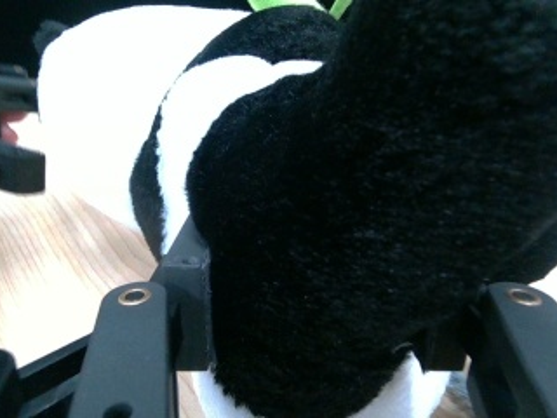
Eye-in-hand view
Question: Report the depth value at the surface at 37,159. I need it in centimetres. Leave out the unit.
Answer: 17.8

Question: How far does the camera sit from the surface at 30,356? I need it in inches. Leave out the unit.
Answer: 8.9

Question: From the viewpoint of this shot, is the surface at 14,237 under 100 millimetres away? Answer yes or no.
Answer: No

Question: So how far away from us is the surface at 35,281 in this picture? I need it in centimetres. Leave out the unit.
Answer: 26.7

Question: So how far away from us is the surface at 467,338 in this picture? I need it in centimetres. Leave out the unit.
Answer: 7.4

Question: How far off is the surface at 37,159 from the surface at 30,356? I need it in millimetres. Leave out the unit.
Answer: 128

